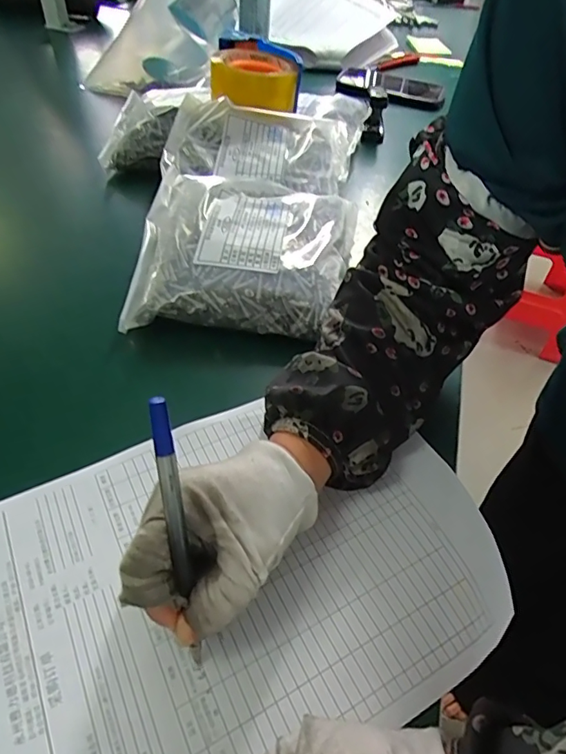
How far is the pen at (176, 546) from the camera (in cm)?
21.9
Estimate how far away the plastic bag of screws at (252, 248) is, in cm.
41.7
